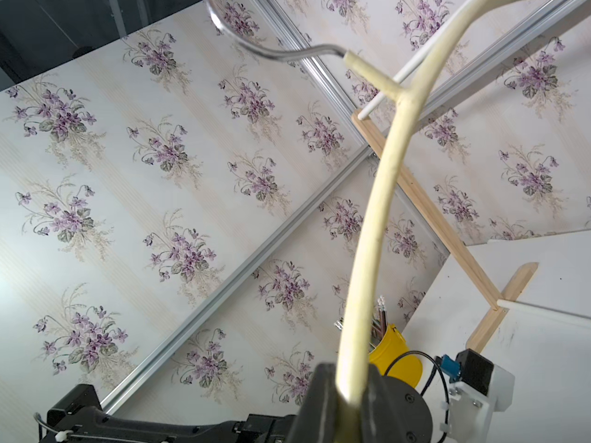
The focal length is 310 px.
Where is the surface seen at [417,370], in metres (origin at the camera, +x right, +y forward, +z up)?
(0.257, 0.637, -0.287)

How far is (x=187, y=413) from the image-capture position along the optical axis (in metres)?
0.69

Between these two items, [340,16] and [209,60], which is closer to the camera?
[340,16]

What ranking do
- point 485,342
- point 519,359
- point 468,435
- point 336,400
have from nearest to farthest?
point 336,400
point 468,435
point 519,359
point 485,342

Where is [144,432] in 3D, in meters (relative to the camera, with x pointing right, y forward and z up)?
(-0.127, 0.302, -0.168)

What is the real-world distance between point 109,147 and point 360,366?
0.76 metres

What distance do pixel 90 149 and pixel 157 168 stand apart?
12.3 cm

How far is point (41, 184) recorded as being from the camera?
0.67 meters

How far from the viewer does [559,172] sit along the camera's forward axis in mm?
563

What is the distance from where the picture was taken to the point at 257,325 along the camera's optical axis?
750mm

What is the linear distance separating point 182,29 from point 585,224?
3.290ft

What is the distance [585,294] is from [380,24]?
630 millimetres

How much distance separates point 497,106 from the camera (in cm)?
58.4

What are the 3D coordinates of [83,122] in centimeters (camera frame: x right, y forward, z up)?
(-42.6, 69.9, 19.3)

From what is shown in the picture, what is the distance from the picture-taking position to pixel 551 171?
574 mm

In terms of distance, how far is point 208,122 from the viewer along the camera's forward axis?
77.7 cm

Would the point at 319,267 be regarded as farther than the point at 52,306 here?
Yes

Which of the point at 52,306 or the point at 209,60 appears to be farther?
the point at 209,60

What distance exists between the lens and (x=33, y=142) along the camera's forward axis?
673mm

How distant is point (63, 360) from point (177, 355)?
0.19 meters

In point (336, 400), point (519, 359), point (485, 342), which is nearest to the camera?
point (336, 400)

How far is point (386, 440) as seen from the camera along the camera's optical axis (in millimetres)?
66

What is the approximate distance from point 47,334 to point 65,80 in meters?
0.46
